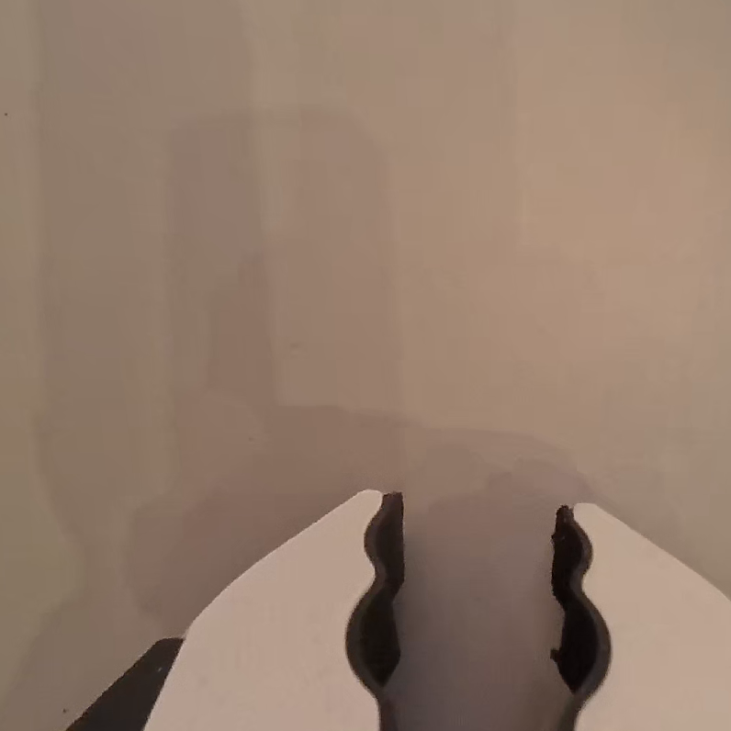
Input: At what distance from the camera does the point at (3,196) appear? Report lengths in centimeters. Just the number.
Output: 21.3
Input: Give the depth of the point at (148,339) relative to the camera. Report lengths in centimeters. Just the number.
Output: 18.5
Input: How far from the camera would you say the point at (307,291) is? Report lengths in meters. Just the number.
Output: 0.178
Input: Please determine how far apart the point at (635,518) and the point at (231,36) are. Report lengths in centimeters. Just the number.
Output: 15.1
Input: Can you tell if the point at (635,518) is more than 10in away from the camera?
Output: no
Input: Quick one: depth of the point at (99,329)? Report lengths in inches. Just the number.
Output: 7.5
